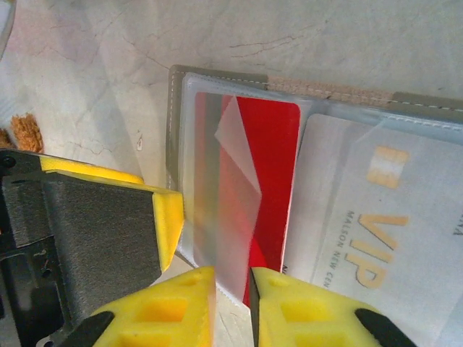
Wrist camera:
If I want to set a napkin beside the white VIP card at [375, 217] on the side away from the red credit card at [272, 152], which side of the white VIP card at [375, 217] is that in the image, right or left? right
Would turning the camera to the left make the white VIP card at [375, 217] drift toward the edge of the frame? yes
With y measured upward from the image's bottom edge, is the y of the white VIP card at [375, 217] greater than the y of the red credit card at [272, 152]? no
